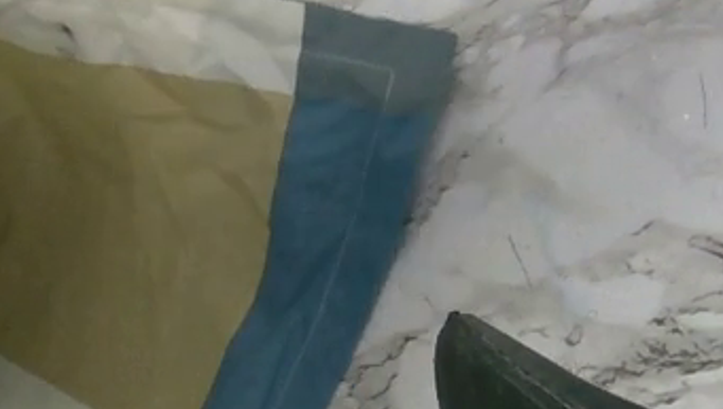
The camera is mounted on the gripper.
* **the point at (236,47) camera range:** 398 millimeters
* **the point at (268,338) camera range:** 395 millimeters
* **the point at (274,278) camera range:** 398 millimeters
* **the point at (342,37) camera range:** 399 millimeters
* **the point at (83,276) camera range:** 419 millimeters
